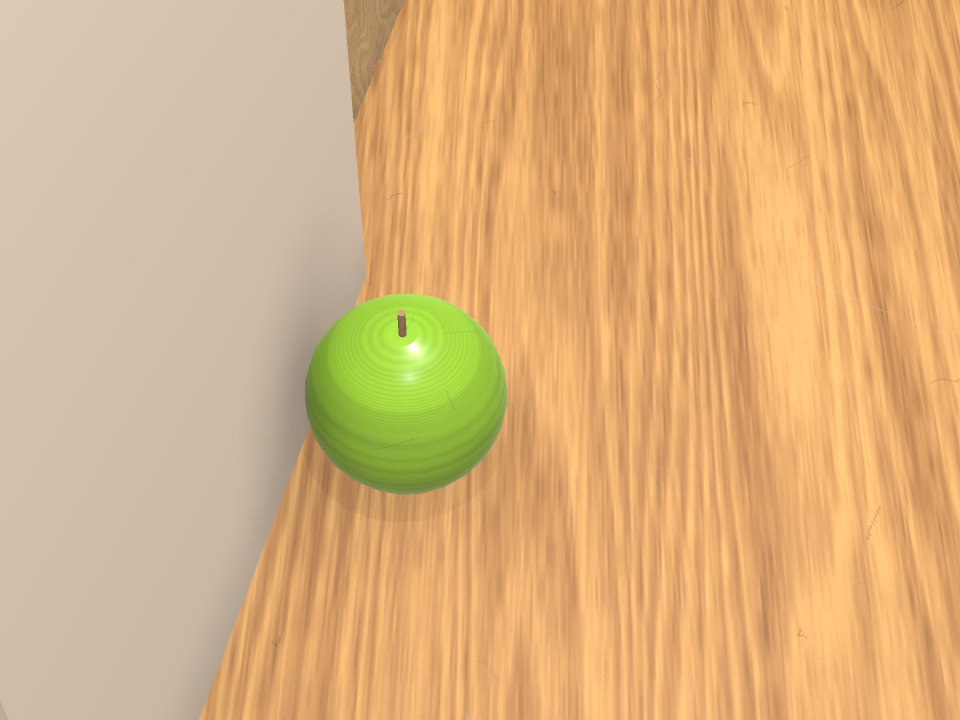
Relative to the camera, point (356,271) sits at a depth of 64 cm.
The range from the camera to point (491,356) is 57 cm.
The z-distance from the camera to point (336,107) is 57 cm.
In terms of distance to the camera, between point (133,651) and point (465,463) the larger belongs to point (465,463).
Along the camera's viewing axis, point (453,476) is 57 cm out.
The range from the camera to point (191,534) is 50 cm.
